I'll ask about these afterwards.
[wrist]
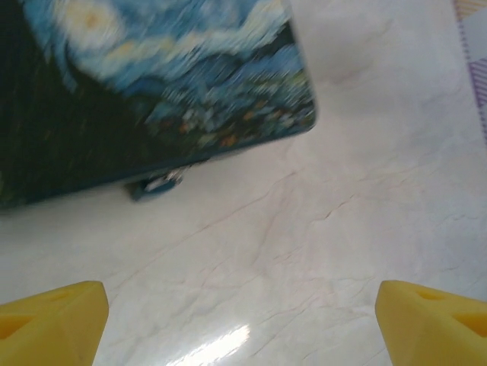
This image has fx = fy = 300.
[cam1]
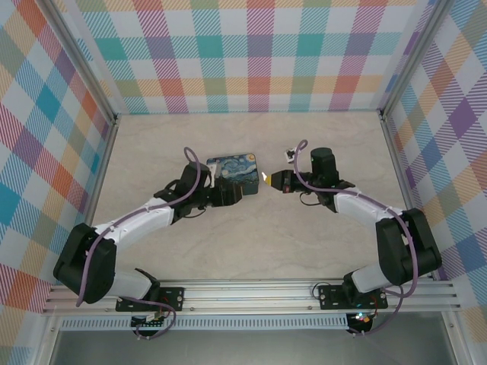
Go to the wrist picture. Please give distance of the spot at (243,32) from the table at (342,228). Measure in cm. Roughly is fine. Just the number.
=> 21
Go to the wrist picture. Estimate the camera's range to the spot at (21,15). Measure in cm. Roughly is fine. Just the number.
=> 10
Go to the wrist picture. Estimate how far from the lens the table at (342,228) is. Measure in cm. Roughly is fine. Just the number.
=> 29
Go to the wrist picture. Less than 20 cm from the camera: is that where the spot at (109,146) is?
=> Yep
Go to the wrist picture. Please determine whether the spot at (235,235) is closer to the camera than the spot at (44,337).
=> Nope
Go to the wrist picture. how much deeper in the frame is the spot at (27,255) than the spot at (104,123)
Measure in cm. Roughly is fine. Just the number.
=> 4
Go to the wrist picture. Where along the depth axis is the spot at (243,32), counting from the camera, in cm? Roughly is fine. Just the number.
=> 15
